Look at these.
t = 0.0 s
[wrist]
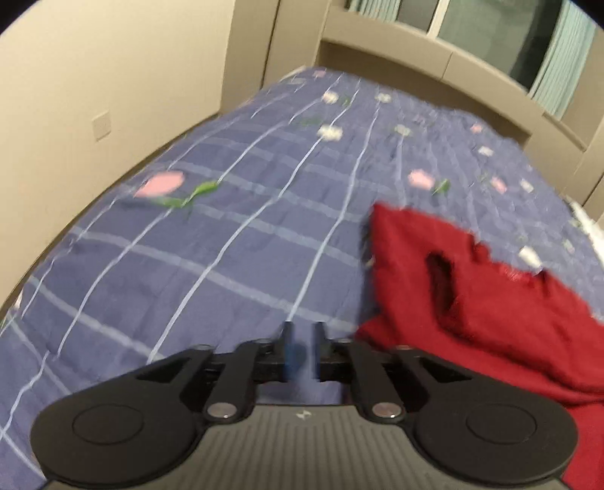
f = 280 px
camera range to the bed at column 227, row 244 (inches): 8.4
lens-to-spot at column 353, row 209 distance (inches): 11.4
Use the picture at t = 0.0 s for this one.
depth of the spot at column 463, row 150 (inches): 23.6
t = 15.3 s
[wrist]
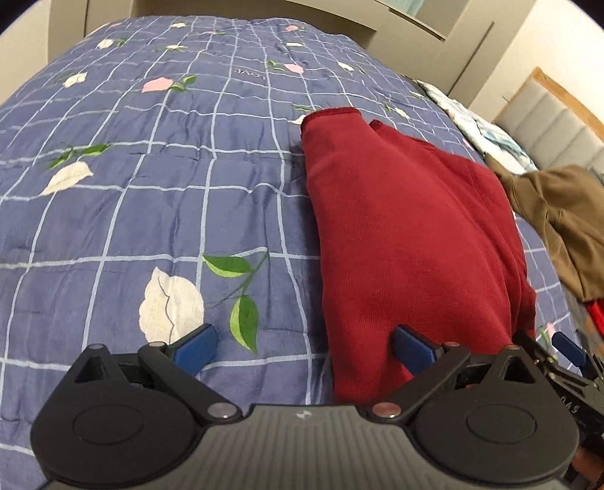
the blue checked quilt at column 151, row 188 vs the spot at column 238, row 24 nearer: blue checked quilt at column 151, row 188
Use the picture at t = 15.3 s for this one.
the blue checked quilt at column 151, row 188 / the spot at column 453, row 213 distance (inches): 8.8
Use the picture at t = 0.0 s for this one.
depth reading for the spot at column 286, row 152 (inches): 13.5
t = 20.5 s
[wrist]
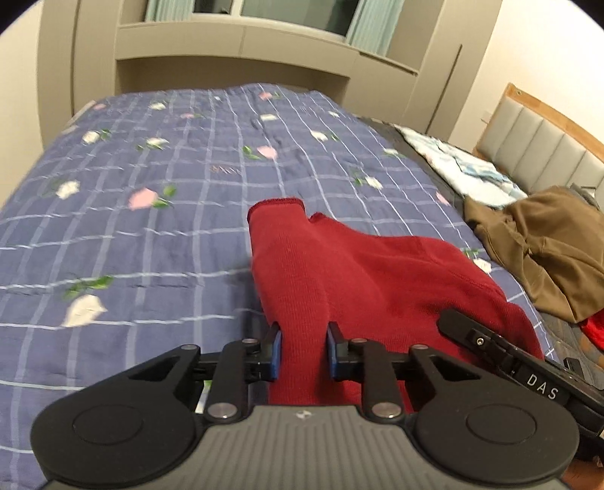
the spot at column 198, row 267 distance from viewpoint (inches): 12.0
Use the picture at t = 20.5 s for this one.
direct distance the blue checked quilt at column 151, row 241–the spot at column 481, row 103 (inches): 88.4
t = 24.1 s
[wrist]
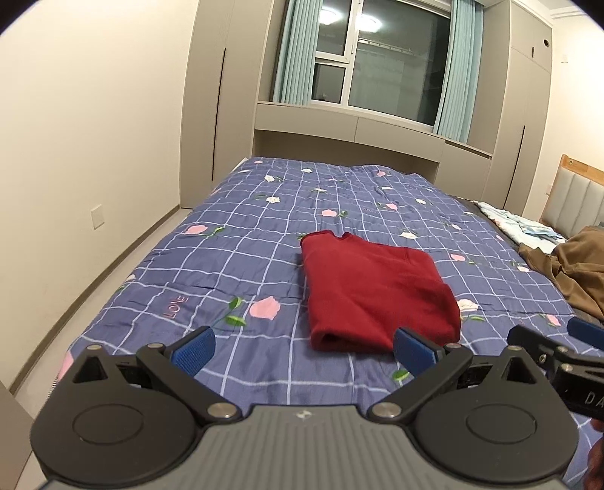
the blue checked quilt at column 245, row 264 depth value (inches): 17.9
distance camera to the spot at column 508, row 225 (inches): 42.6
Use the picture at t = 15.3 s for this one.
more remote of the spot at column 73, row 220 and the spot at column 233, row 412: spot at column 73, row 220
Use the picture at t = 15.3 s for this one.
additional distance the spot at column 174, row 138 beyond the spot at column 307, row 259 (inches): 1.3
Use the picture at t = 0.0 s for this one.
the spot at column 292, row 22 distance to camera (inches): 43.1
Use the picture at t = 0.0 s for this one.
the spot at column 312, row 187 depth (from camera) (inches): 11.8
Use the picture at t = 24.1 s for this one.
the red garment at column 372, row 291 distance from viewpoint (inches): 14.4
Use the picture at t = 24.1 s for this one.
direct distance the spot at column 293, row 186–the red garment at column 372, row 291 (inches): 25.7
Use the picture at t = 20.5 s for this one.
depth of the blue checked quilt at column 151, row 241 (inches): 12.0
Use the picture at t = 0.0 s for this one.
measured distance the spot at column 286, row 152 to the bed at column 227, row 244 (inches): 7.3
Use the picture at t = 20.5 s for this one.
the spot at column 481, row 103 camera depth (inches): 60.1
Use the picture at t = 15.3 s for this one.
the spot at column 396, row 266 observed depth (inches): 6.0
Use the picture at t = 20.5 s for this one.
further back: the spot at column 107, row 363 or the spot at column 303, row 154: spot at column 303, row 154
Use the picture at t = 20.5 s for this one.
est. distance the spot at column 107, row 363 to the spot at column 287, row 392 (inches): 7.3
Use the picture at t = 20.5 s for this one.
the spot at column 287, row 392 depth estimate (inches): 4.8
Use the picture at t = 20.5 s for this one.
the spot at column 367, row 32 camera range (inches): 58.7
